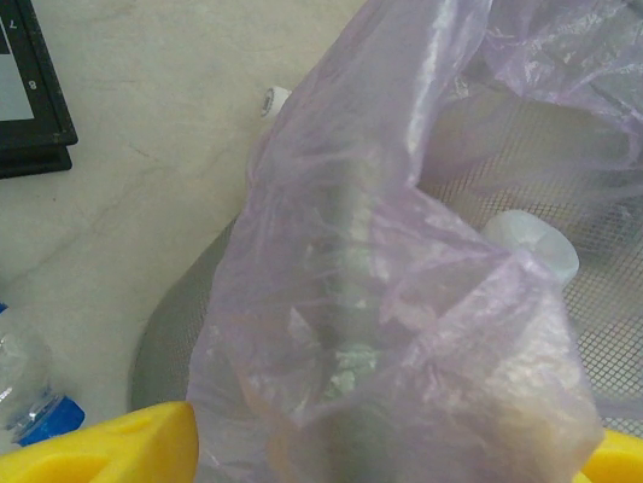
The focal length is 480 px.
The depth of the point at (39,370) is 9.6 in.
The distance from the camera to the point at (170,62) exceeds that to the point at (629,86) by 6.8 in.
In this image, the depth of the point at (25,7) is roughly 11.4 in.
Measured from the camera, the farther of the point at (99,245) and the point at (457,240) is the point at (99,245).
